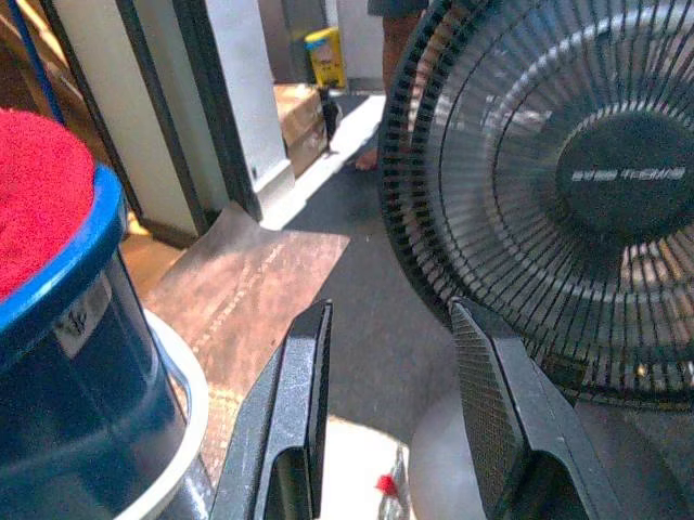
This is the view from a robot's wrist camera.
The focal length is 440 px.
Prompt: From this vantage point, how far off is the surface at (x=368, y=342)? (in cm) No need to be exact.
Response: 84 cm.

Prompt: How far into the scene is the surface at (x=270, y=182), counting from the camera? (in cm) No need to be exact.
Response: 122 cm.

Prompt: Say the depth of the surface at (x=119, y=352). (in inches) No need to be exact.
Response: 9 in.

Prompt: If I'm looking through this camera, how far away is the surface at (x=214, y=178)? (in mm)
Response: 1101 mm.

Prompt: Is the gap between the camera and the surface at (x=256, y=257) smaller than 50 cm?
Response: Nope.

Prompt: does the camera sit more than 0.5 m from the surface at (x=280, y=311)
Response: Yep.

